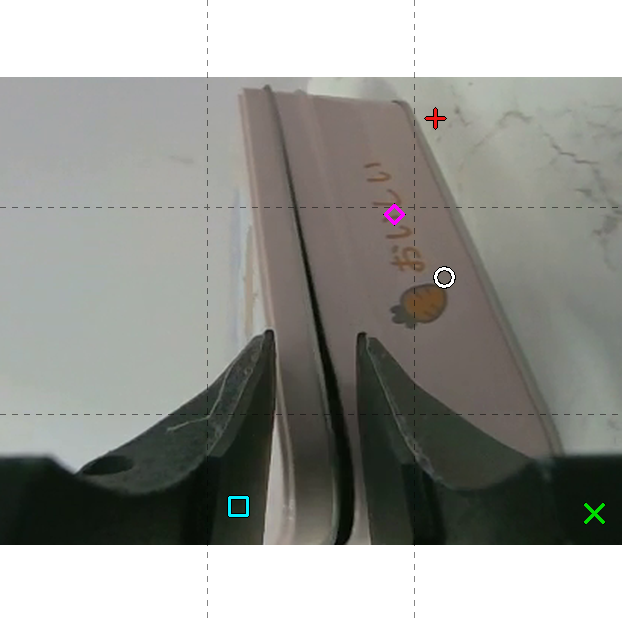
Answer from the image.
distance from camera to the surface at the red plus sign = 221 millimetres
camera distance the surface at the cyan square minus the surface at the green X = 50 millimetres
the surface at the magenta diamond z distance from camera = 201 millimetres
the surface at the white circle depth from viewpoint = 187 millimetres
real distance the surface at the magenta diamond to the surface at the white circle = 30 millimetres
